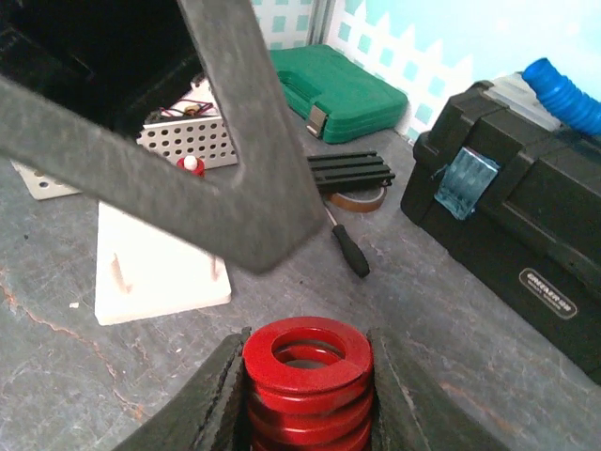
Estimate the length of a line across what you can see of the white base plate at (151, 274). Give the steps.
Real size ≈ 12.3 cm
Edge pixels: (96, 263), (225, 268)
Size in pixels = √((225 - 96)² + (268 - 263)²) = 129 px
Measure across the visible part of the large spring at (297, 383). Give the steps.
Real size ≈ 2.6 cm
Edge pixels: (251, 383), (372, 383)
Size in pixels = 372 - 251 = 121 px
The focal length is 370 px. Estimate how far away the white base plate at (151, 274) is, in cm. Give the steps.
Depth = focal length × real size / size in pixels = 370 × 12.3 / 129 = 35.3 cm
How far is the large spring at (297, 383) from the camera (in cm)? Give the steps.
Depth = focal length × real size / size in pixels = 370 × 2.6 / 121 = 8.0 cm
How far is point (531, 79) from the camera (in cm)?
33.2
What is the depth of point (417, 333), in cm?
37.4
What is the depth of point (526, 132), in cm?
34.7
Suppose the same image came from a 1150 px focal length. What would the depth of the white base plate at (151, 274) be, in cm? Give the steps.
Depth = focal length × real size / size in pixels = 1150 × 12.3 / 129 = 109.7 cm
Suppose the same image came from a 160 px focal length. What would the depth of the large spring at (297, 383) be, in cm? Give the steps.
Depth = focal length × real size / size in pixels = 160 × 2.6 / 121 = 3.4 cm
